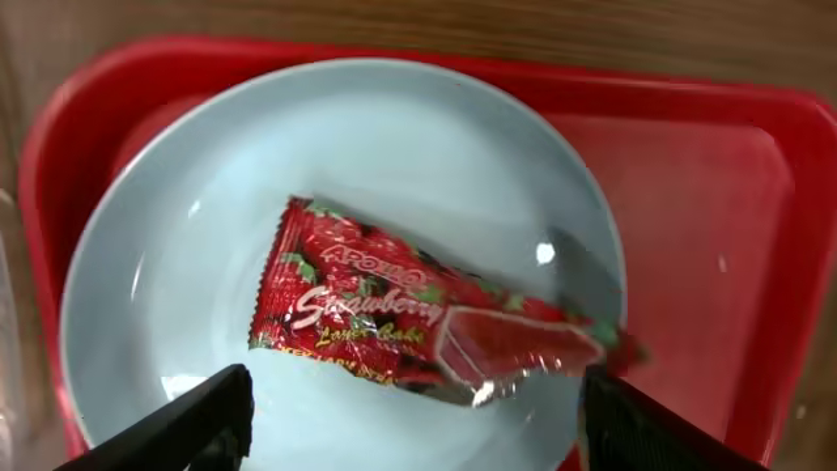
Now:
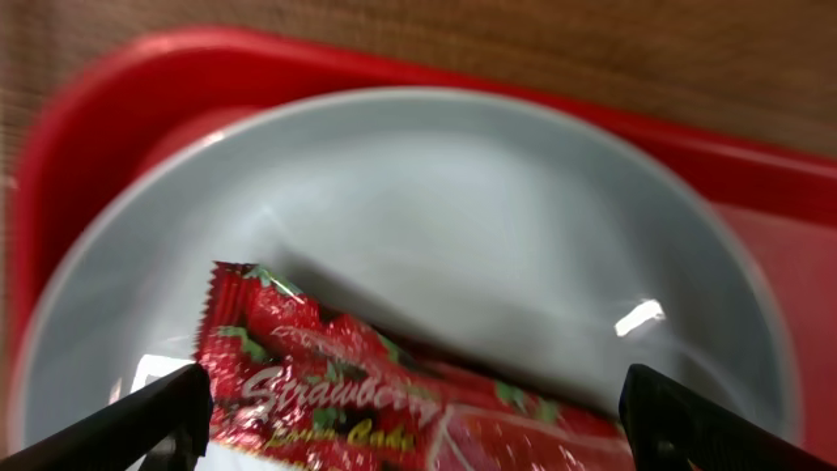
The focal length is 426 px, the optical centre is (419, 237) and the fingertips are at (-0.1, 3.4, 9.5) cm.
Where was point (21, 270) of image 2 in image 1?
[40, 264]
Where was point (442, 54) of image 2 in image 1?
[337, 33]
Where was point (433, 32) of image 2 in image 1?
[327, 17]
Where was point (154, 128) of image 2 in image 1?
[126, 120]
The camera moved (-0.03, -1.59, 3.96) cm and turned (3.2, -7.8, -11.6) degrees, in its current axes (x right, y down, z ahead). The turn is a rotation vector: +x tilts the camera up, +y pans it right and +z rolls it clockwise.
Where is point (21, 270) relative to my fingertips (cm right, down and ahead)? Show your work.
In image 1: (40, 264)
Lens distortion: small
Without the rotation = (40, 264) rotated by (-3.2, 7.8, 11.6) degrees = (133, 220)
Shift in x = 133 − 21 = 112 px
Pixels from centre = 133 − 419 = -286 px
Depth = (focal length × move right − pixels from centre × move ahead) / shift = (426 × (-0.03) − (-286) × 3.96) / 112 = (-12.78 − (-1132.56)) / 112 = 1119.78 / 112 = 10.0 cm
Right of the camera ≈ -9.5 cm
Down from the camera ≈ 0.8 cm
Offset = (right, down, depth) − fingertips = (-9.5, 0.8, 10.0) − (-0.1, 3.4, 9.5) = (-9.4, -2.6, 0.5) cm
Between the fingers? no
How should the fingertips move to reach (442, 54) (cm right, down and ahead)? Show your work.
In image 1: (337, 33)
Lens distortion: small
Without the rotation = (337, 33) rotated by (-3.2, 7.8, 11.6) degrees = (435, 57)
Shift in x = 435 − 442 = -7 px, too small to triangulate
Depth ≈ 10.7 cm
Right of the camera = (x − centre x) × depth / focal length = (442 − 419) × 10.7 / 426 = 0.6 cm
Down from the camera = (y − centre y) × depth / focal length = (54 − 237) × 10.7 / 426 = -4.6 cm
Offset = (right, down, depth) − fingertips = (0.6, -4.6, 10.7) − (-0.1, 3.4, 9.5) = (0.7, -8.0, 1.2) cm
Between the fingers? no
